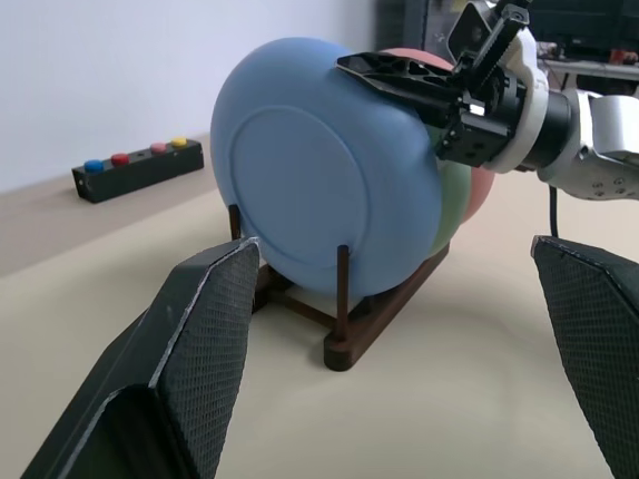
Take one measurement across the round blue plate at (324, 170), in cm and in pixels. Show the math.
Physical size ~ 18.0 cm
Endpoints: (229, 75), (419, 265)
Size in the image = sqrt((419 - 229)**2 + (265 - 75)**2) = 269 px
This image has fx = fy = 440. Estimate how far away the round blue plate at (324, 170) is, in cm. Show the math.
Distance = focal length * physical size / size in the image = 440 * 18.0 / 269 = 29.4 cm
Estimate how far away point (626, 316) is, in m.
0.068
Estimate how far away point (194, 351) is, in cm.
6.6
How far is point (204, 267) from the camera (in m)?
0.077
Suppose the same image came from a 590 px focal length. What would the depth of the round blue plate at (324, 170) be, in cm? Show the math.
Distance = focal length * physical size / size in the image = 590 * 18.0 / 269 = 39.5 cm
